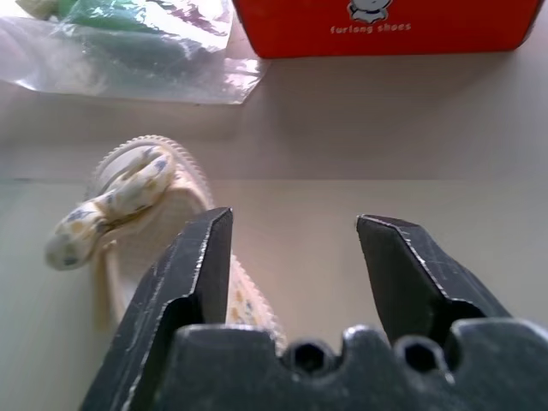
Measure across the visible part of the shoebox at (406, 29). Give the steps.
True size ≈ 18.6 cm
Endpoints: (245, 29), (530, 29)
Size in pixels = 530 − 245 = 285 px
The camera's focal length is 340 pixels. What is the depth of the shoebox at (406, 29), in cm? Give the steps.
Depth = focal length × true size ÷ size in pixels = 340 × 18.6 ÷ 285 = 22.2 cm
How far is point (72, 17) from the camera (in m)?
0.288
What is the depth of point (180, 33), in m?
0.273
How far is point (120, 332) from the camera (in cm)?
5.9
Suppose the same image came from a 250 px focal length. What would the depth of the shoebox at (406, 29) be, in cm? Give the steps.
Depth = focal length × true size ÷ size in pixels = 250 × 18.6 ÷ 285 = 16.3 cm
